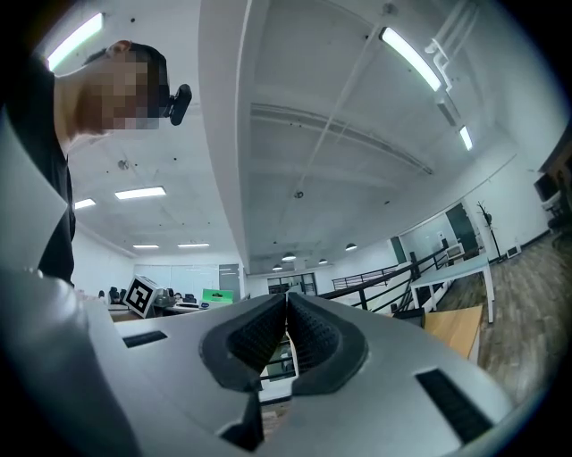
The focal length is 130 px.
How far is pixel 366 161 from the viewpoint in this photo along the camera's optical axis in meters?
2.86

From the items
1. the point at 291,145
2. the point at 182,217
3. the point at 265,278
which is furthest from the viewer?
the point at 265,278

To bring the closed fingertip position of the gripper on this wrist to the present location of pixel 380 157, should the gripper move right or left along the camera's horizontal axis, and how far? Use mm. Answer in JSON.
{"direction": "right", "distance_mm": 2336}

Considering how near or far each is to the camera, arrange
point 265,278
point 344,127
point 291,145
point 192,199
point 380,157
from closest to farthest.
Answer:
point 344,127 < point 291,145 < point 380,157 < point 192,199 < point 265,278

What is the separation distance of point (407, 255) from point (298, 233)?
5.40 metres

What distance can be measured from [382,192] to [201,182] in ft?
18.34

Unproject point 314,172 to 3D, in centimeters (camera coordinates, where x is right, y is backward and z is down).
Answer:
(65.7, -308.7, -131.3)

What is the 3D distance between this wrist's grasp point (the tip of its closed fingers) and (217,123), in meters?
1.12

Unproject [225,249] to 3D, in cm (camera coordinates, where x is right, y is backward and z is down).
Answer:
(-277.5, -578.9, 101.5)

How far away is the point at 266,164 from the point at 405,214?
5373mm

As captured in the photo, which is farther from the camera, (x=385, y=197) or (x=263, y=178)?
(x=385, y=197)

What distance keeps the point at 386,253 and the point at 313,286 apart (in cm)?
464.7

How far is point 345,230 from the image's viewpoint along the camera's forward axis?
21.351 ft

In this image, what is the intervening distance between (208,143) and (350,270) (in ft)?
27.78

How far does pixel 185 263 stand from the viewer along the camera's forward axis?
16.587 ft

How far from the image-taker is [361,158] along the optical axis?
9.135 ft

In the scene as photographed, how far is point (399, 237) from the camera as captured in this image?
18.183 feet

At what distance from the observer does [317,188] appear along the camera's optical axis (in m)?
3.62

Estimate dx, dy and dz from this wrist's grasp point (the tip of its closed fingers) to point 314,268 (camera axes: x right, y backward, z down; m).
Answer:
(1.756, -8.246, 2.580)

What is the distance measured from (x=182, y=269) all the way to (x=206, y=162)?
494.0cm

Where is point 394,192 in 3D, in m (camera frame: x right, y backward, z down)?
(4.025, -4.186, -1.305)

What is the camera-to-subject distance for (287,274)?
7821 mm

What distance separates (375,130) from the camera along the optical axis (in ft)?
6.54

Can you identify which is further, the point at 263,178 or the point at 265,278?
the point at 265,278

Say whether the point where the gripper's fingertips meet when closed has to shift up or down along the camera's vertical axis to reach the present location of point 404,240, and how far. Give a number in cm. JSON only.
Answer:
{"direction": "down", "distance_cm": 59.5}

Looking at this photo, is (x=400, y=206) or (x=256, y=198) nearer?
(x=256, y=198)

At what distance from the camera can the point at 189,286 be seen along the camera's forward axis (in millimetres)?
4666
